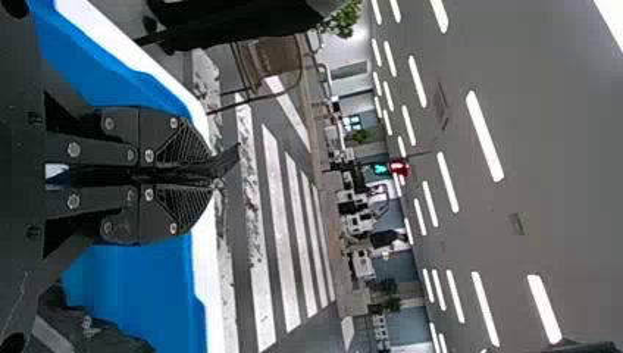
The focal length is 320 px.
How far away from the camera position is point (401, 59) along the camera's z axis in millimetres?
7929

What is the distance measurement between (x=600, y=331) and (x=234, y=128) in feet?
11.891

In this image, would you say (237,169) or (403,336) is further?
(403,336)

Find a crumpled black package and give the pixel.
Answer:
[227,159]

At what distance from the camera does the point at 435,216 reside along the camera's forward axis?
26.483 feet

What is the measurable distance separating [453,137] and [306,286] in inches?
136.17

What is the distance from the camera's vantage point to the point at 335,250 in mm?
6613

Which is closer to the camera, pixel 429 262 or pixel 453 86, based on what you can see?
pixel 453 86

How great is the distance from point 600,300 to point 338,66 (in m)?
9.139

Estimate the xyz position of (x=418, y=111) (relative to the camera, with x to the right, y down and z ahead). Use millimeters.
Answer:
(2482, -1497, 7458)

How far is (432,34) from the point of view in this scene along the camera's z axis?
523.7cm

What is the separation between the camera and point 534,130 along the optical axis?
3010mm

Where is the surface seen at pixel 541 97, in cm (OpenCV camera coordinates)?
(202.7, -68.2, 278.9)

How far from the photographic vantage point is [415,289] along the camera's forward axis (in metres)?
11.170

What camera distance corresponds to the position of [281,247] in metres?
3.377

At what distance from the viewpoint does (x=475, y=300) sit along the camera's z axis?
6.151 m

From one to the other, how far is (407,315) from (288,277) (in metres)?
9.215

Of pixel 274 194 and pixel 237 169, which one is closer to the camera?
pixel 237 169
